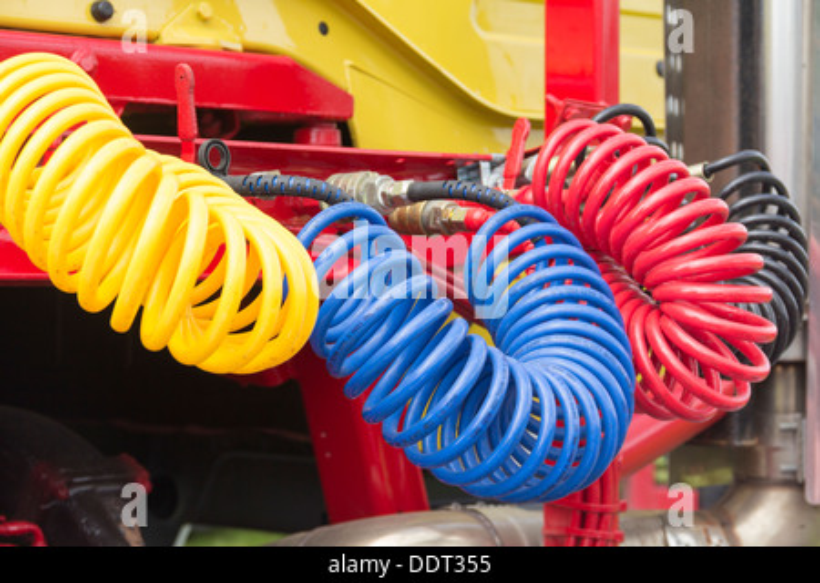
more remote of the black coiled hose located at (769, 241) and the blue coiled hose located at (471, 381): black coiled hose
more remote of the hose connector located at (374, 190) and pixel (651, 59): pixel (651, 59)
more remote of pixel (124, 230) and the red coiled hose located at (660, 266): red coiled hose located at (660, 266)
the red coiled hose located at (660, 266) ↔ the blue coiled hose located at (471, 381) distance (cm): 30.4
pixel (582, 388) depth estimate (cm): 143.7
